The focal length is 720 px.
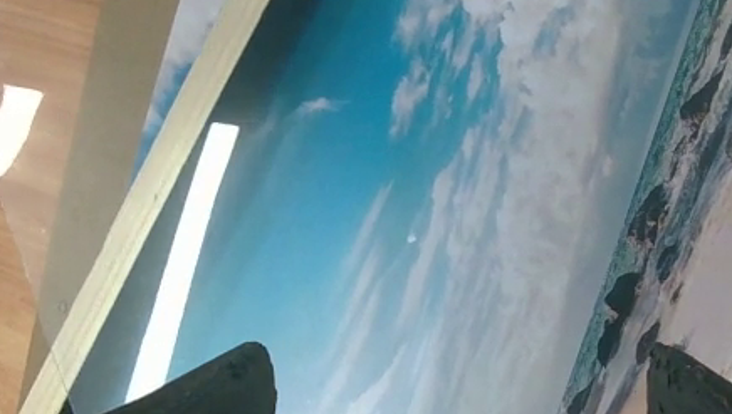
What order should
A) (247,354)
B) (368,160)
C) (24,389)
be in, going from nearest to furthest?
1. (247,354)
2. (368,160)
3. (24,389)

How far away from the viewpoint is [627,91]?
9.49 inches

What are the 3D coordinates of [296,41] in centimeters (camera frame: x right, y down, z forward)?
(-2.5, -6.2, 28.7)

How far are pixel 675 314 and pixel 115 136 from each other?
0.232 metres

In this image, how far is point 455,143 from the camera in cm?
26.3

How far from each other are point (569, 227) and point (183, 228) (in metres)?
0.153

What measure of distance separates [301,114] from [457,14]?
70 mm

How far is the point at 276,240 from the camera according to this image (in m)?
0.287

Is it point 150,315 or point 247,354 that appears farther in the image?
point 150,315

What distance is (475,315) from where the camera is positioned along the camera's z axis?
257 mm

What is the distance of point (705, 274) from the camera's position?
0.749 feet

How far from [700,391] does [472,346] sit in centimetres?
15.5

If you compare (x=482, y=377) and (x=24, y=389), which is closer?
(x=482, y=377)

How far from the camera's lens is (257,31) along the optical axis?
29.3 centimetres

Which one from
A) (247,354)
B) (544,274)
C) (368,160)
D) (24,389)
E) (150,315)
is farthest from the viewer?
(24,389)

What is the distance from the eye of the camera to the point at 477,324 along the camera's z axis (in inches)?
10.10

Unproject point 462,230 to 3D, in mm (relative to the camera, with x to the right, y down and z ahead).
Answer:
(36, 9, 260)

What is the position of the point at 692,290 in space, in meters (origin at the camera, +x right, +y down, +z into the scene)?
(0.111, 0.028, 0.230)

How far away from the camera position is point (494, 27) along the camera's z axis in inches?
10.20

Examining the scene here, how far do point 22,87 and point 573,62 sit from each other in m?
0.232

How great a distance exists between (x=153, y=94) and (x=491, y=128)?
139 millimetres

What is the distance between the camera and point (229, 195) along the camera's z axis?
29.5cm

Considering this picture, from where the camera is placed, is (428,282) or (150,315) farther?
(150,315)
